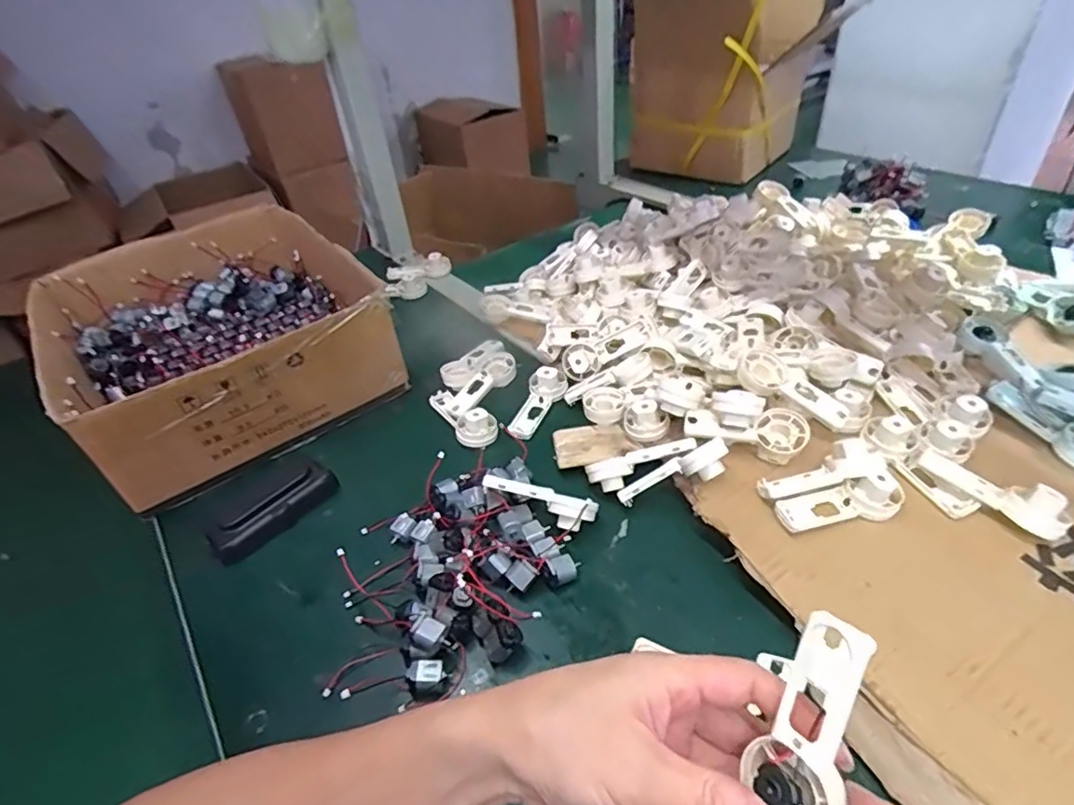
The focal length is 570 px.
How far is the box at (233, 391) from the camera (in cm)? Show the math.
Opposite edges: (46, 413), (364, 265)
Real size ~ 39.5 cm
Apparent size = sqrt((364 - 46)**2 + (413 - 265)**2) = 351 px
Distance from the camera = focal length * real size / apparent size = 570 * 39.5 / 351 = 64.1 cm
